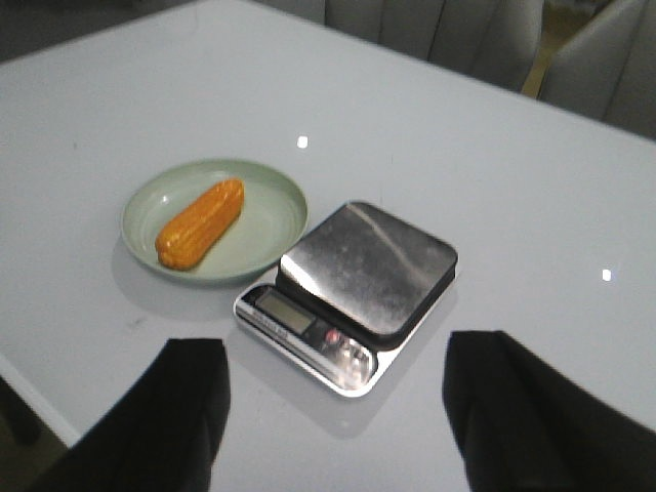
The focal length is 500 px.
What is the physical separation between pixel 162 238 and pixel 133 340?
9.8cm

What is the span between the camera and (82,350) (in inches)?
17.25

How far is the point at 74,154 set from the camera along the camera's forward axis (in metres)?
0.66

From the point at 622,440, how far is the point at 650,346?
0.48m

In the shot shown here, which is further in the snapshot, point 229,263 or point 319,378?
point 229,263

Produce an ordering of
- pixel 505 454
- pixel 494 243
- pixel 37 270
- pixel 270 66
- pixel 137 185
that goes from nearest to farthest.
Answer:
pixel 505 454, pixel 37 270, pixel 494 243, pixel 137 185, pixel 270 66

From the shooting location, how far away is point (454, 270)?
0.49 metres

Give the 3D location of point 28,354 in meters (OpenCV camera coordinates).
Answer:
(-0.252, 0.102, 0.433)

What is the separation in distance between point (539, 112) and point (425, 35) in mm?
469

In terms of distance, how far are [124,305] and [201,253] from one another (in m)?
0.09

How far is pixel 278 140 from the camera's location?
714 mm

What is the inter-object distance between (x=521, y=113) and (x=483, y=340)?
2.570ft

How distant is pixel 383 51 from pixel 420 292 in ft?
2.11

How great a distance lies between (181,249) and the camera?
48.2cm

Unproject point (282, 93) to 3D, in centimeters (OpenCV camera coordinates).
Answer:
(-6.9, -22.7, 82.0)

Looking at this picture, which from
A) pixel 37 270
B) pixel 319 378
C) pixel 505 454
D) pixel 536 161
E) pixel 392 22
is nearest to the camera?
pixel 505 454

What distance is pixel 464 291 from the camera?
1.682ft

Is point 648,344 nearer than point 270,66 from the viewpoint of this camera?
Yes

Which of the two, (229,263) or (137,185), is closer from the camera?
(229,263)

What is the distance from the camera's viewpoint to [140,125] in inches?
28.48

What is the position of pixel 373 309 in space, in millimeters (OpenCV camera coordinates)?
(42, 65, 438)

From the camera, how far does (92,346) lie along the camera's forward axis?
44.1 centimetres

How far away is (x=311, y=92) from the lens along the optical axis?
0.83 m
